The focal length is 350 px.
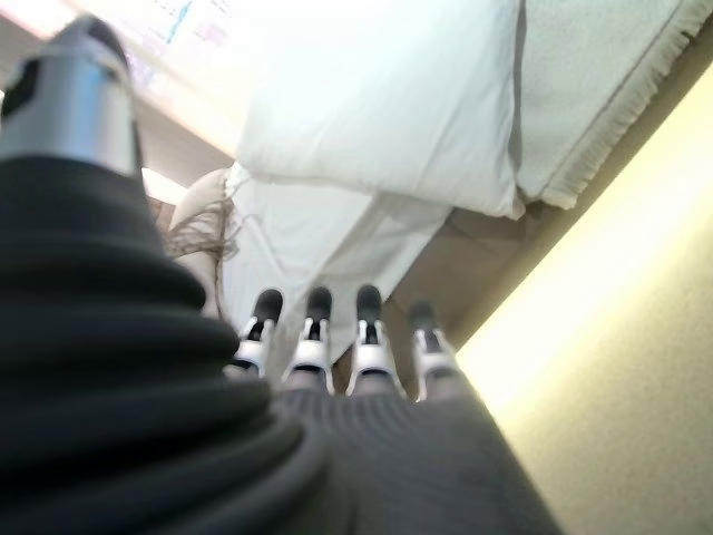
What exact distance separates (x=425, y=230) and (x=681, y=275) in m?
0.41

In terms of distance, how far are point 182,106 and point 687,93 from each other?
2858mm

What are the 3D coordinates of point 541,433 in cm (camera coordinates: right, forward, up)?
(37.0, 62.5, -33.1)

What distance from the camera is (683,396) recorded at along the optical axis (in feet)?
1.70

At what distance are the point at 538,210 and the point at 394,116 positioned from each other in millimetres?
299

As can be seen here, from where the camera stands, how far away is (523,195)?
578 millimetres

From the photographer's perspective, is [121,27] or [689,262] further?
[121,27]

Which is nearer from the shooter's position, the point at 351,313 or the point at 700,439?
the point at 700,439

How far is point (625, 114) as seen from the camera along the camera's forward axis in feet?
1.79

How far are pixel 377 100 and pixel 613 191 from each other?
1.452 feet

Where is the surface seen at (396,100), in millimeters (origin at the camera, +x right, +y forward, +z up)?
(123, 667, 271)

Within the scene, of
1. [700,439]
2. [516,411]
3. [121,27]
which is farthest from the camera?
[121,27]

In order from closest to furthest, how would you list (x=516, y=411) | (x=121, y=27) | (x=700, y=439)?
(x=700, y=439) < (x=516, y=411) < (x=121, y=27)

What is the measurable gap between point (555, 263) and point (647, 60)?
33.0cm

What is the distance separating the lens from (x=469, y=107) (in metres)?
0.57

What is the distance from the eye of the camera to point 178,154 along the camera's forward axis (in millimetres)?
2770

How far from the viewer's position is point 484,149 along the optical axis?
22.03 inches

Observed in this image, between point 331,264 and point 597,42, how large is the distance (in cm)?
56.4

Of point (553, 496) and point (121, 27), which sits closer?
point (553, 496)

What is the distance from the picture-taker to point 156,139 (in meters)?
2.69

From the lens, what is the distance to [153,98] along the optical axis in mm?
2658

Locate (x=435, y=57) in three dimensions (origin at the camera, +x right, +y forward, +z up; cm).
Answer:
(18.5, 63.4, 33.3)

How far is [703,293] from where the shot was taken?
55.9 centimetres
